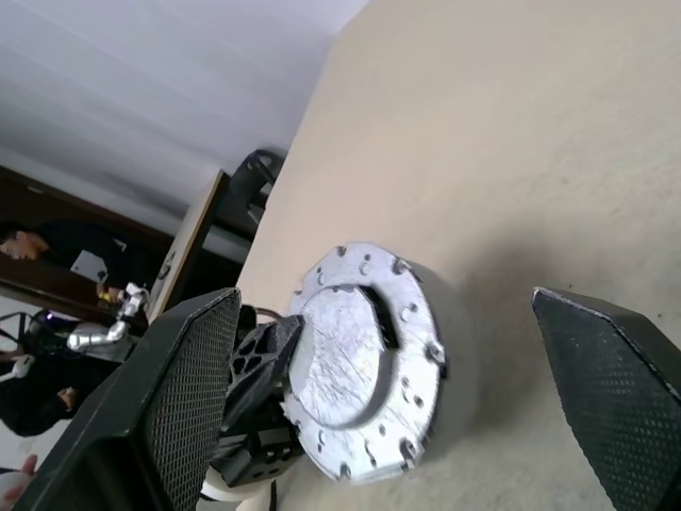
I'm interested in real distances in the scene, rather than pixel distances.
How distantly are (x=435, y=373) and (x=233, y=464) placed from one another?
128 millimetres

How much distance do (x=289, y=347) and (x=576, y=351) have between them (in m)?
0.114

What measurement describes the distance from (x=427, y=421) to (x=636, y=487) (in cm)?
6.2

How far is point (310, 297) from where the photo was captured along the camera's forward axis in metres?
0.182

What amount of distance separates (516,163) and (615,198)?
6.6 cm

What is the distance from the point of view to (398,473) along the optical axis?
132 millimetres

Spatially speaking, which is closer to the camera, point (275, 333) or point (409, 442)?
point (409, 442)

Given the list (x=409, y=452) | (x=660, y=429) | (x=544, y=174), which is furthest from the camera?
(x=544, y=174)

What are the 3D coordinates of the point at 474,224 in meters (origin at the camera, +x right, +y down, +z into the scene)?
(0.079, -0.019, 0.239)

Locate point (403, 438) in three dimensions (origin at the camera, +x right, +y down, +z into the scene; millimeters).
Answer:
(21, 56, 130)

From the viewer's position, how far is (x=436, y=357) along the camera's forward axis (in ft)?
0.422

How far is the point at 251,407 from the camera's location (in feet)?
0.610

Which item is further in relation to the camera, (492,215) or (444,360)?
(492,215)

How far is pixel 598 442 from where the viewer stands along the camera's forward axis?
77 mm

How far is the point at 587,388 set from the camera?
3.13 inches

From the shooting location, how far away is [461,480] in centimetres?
18.0

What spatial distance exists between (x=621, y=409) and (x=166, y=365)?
0.075 metres

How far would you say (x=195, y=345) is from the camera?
2.93 inches

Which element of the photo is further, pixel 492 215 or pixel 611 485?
pixel 492 215

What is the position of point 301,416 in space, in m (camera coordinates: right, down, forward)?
(-0.013, 0.063, 0.166)

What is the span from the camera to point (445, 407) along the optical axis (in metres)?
0.129

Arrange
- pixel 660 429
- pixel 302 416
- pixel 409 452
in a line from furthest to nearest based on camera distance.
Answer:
pixel 302 416 → pixel 409 452 → pixel 660 429

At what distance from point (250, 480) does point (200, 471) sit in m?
0.158
